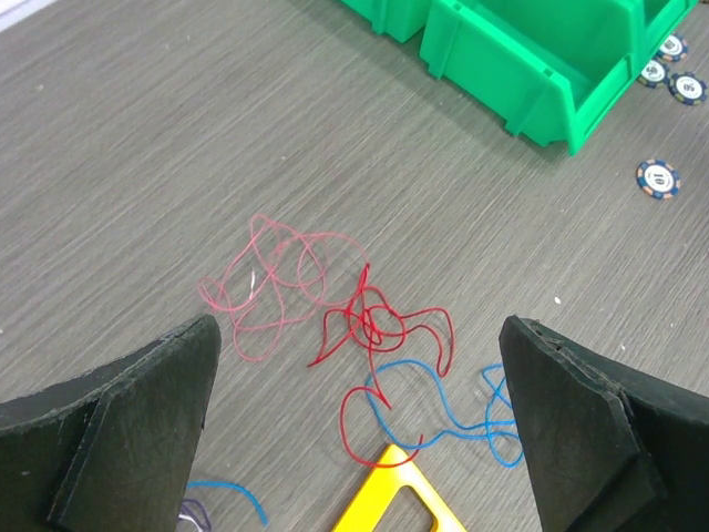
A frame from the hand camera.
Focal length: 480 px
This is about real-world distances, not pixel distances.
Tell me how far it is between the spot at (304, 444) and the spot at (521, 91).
The distance is about 32.5 cm.
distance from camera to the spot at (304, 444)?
It's 33.1 cm away.
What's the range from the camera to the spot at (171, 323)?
Its depth is about 35.5 cm.
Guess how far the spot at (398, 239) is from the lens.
Its depth is about 38.8 cm.
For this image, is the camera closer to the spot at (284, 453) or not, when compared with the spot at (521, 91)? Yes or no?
Yes.
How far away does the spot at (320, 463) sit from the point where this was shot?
I'd say 32.8 cm.
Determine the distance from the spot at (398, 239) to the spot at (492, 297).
Somewhere around 8.8 cm.
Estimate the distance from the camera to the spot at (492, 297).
The camera is 37.5 cm from the spot at (492, 297).
